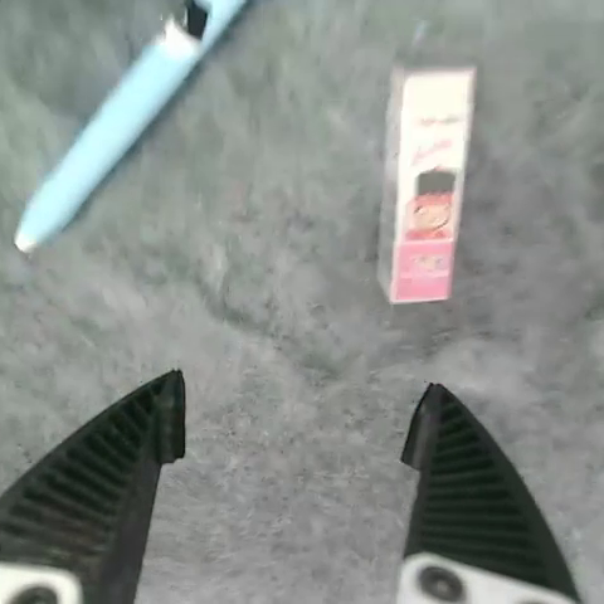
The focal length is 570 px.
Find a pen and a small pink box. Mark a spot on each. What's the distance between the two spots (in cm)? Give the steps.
Pen: at (123, 121), depth ≈ 14.4 cm
Small pink box: at (428, 183), depth ≈ 14.2 cm
Difference across the image ≈ 7.8 cm
Depth difference = 14.4 - 14.2 = 0.2 cm
Straight-line distance = sqrt(difference across the image^2 + depth difference^2) = sqrt(7.8^2 + 0.2^2) = 7.8 cm
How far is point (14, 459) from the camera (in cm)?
20.2
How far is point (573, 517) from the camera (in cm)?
20.7
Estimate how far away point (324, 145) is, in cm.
15.3
